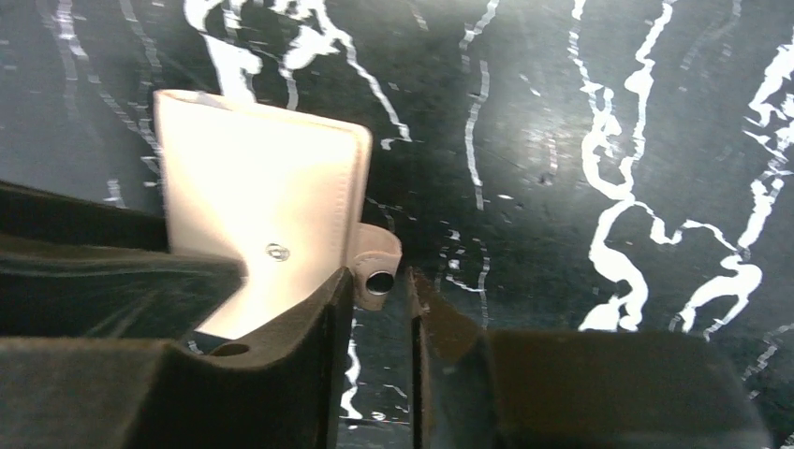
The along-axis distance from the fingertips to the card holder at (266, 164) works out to 2.9 cm.
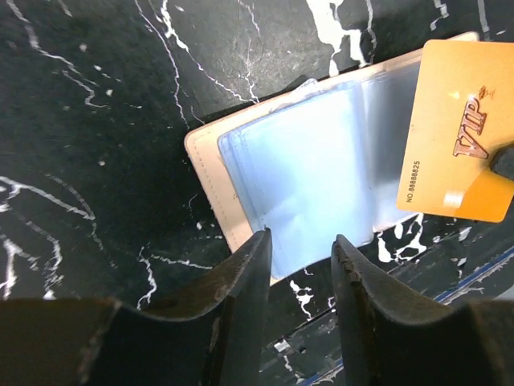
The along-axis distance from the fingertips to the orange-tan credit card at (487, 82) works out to 4.4 cm.
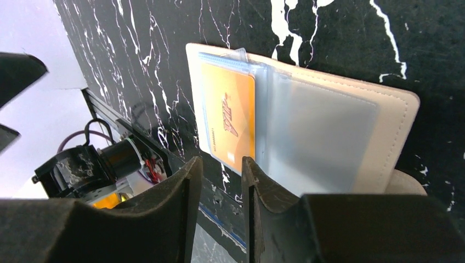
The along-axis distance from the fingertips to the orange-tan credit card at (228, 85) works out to 4.9 cm.
